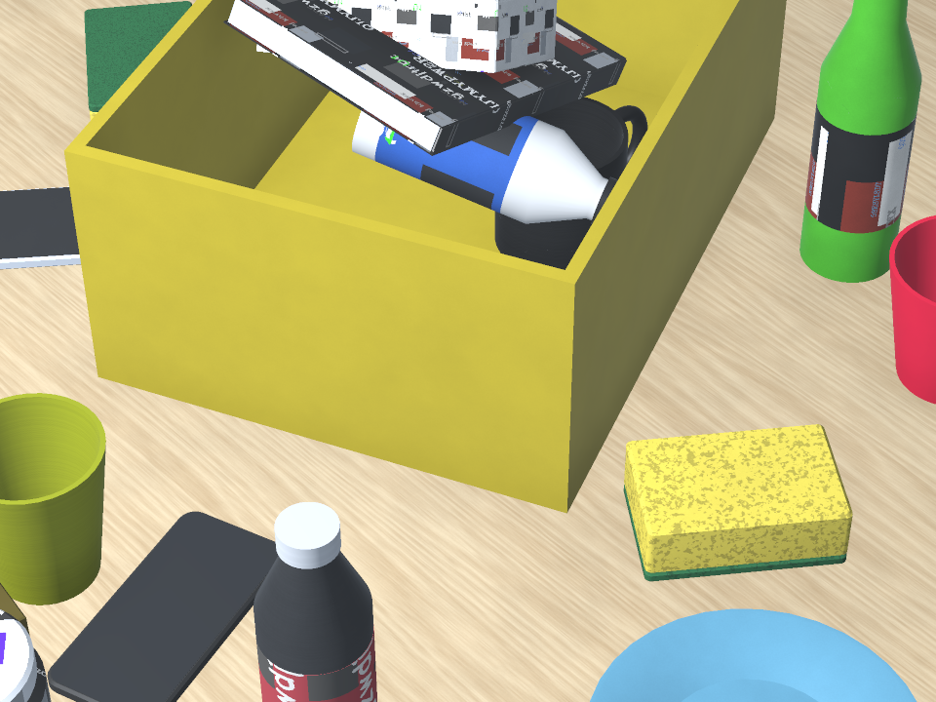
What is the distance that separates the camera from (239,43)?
1459 millimetres

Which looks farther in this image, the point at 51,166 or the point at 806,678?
the point at 51,166

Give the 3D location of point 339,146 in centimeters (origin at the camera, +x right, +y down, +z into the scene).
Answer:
(-8.6, -13.6, 157.4)

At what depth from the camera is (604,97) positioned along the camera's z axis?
1613mm

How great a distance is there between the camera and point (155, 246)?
51.90 inches

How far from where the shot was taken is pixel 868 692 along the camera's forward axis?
3.985 ft

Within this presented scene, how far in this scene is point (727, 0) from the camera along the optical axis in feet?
4.604

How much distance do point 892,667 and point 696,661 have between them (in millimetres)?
105

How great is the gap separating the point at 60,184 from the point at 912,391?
0.568 metres

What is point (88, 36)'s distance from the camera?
1.609 m

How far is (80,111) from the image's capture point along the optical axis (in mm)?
1609

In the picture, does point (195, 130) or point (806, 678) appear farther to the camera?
point (195, 130)

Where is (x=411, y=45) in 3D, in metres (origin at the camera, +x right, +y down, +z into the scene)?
(-0.032, -0.177, 1.362)

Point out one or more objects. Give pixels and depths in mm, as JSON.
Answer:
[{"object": "phone", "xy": [167, 615], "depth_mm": 1261}, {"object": "cup", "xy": [58, 523], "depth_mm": 1228}]

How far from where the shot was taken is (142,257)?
1.329 m

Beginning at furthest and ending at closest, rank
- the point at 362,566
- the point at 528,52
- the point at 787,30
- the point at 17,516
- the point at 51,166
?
the point at 787,30, the point at 51,166, the point at 528,52, the point at 362,566, the point at 17,516

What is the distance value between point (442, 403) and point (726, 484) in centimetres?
16.3

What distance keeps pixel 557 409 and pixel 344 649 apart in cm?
23.3
